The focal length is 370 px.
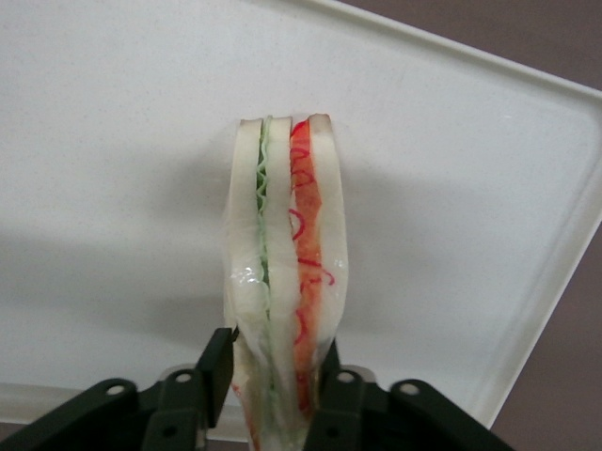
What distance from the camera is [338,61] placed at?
18.3 centimetres

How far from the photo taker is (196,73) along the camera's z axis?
17.7cm

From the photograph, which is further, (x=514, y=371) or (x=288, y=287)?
(x=514, y=371)

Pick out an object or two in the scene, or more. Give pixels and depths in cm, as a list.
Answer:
- sandwich (282, 272): 13.9 cm

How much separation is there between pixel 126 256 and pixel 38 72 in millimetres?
98

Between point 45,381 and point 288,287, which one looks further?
point 45,381

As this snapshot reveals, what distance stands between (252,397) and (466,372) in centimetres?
18.9

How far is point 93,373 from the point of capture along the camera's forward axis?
8.90 inches

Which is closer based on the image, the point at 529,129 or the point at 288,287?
the point at 288,287

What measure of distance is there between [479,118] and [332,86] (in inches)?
3.34

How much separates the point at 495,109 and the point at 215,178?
15.8 centimetres

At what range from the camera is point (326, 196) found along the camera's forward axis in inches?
5.80

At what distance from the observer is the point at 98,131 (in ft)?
0.590

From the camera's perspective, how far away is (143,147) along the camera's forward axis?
185 mm

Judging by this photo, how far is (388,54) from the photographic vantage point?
0.605ft

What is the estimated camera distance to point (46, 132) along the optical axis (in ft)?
0.580

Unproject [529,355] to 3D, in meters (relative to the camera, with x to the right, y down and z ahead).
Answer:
(0.166, 0.092, 0.266)

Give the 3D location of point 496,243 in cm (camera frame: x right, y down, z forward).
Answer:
(12.2, 0.9, 23.0)
